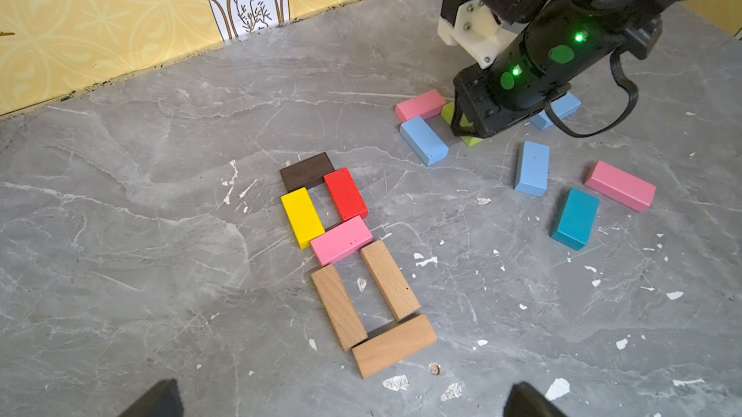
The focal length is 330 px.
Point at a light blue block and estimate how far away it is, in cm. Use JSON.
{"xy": [418, 134], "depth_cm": 40.9}
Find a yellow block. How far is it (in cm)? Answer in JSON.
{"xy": [299, 206], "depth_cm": 36.8}
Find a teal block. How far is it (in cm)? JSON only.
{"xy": [578, 212], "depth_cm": 34.8}
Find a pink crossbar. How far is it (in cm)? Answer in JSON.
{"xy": [608, 179], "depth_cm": 36.5}
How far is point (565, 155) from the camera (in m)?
0.400
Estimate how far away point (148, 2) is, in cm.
47.6
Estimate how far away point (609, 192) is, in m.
0.364
